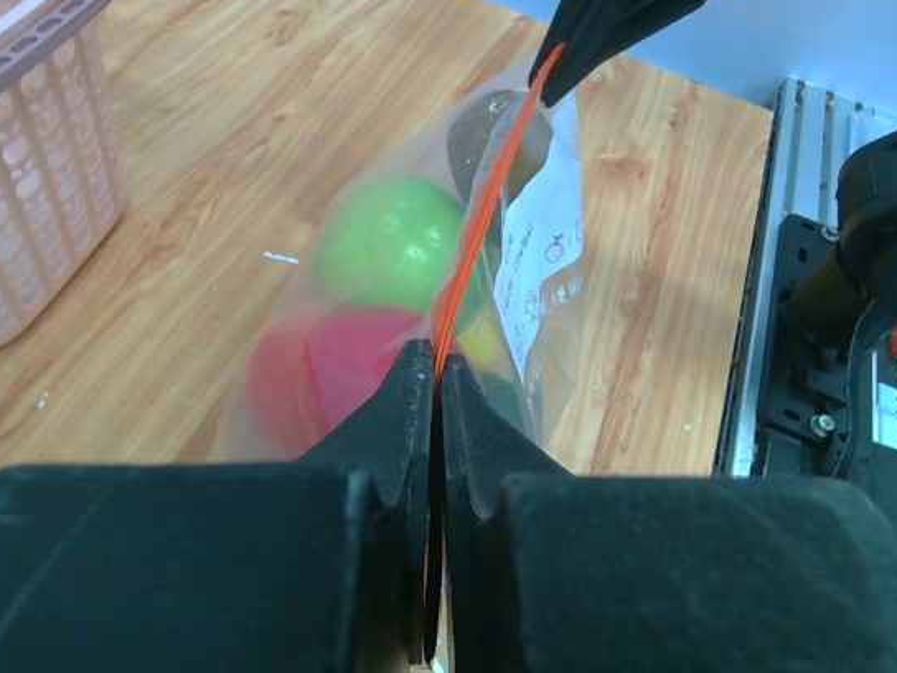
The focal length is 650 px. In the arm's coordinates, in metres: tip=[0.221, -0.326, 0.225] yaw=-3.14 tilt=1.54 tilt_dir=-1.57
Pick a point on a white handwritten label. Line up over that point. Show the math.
White handwritten label: pixel (541, 218)
Going straight down, the gripper lands at: (383, 586)
Offset right in the picture ≈ 0.039 m
Offset up in the picture ≈ 0.084 m
Picture right, in the arm's axes = (cos(yaw), sin(yaw)) = (cos(-3.14), sin(-3.14)) = (-1.000, -0.002)
Picture up, in the arm's axes = (-sin(yaw), cos(yaw)) = (0.002, -1.000)
Move = offset right × picture right + offset up × picture up = 0.039 × (-1.000, -0.002) + 0.084 × (0.002, -1.000) = (-0.039, -0.084) m
Goal = tip + move = (0.221, -0.326) + (-0.039, -0.084) = (0.182, -0.410) m
Distance to move = √((-0.039)² + (-0.084)²) = 0.093 m
Lined up before moving (within 0.02 m)? 0.093 ≥ 0.02, so no
